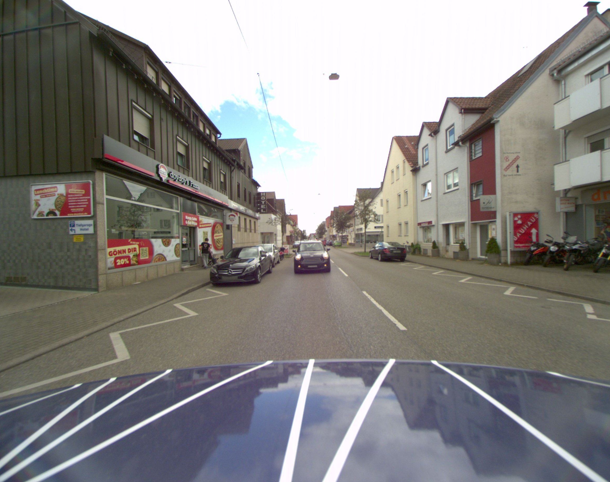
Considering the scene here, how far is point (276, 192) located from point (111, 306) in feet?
132

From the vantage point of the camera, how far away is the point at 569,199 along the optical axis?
10.6 meters

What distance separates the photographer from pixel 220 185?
17220mm

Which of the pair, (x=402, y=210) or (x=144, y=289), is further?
(x=402, y=210)

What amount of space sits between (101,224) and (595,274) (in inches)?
658

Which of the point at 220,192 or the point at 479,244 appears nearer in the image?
the point at 479,244

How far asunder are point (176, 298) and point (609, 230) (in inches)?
685

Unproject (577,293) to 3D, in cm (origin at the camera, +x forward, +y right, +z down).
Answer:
(652, 781, 150)

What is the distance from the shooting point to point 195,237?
1361 cm

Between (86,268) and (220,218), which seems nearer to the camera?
(86,268)

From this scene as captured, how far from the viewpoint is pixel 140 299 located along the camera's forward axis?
287 inches

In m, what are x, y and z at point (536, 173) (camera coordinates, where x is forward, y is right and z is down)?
(11.20, 11.29, -3.29)

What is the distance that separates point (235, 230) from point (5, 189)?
1327cm

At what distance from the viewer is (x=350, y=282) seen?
9245 mm

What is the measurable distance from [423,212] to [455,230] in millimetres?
4372

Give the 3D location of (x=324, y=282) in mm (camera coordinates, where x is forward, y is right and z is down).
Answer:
(9482, 811, 1667)

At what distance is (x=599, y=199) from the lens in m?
9.49

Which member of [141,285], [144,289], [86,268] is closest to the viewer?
[86,268]

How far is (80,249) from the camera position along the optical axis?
739 cm

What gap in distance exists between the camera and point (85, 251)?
7373 mm

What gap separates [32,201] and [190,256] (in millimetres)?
6745

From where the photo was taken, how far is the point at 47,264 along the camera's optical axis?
24.9ft

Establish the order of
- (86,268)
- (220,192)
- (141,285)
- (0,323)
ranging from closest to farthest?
(0,323) → (86,268) → (141,285) → (220,192)
